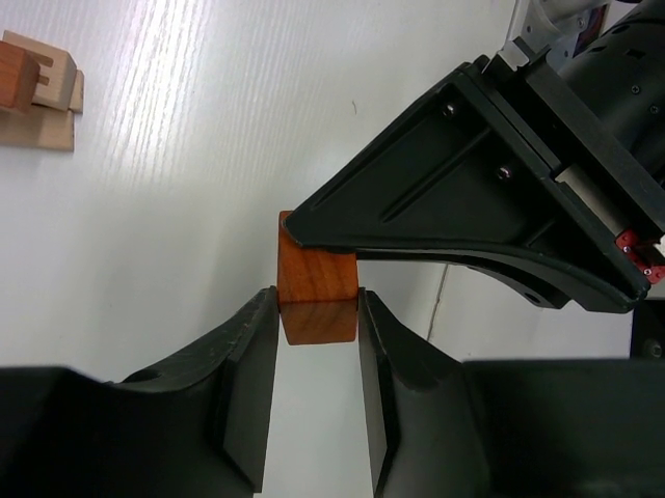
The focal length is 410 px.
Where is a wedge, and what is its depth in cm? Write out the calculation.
Pixel: (317, 296)
Endpoints: (277, 278), (357, 278)
Apparent size = 357 - 277 = 80 px
Real size ≈ 2.9 cm
Distance from the camera = focal length · real size / apparent size = 410 · 2.9 / 80 = 14.9 cm
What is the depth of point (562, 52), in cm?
40.4
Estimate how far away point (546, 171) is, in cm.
13.4
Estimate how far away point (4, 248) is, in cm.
26.3
